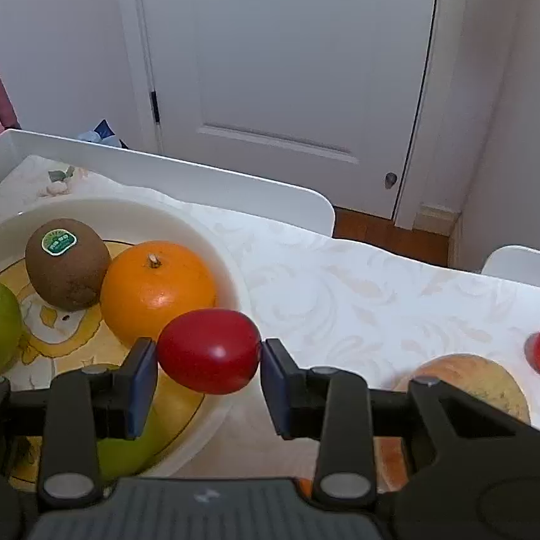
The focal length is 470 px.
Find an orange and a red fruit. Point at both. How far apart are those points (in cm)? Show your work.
Orange: pixel (155, 281), depth: about 22.3 cm
Red fruit: pixel (207, 350), depth: about 13.3 cm
Gap across the image: about 2.7 cm
Depth gap = 22.3 - 13.3 = 9.0 cm
Straight-line distance = sqrt(gap across the image^2 + depth gap^2) = sqrt(2.7^2 + 9.0^2) = 9.4 cm
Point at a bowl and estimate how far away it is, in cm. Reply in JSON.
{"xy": [123, 222], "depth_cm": 30.0}
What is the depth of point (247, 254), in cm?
29.8
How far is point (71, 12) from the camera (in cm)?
102.6
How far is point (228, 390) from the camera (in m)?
0.14
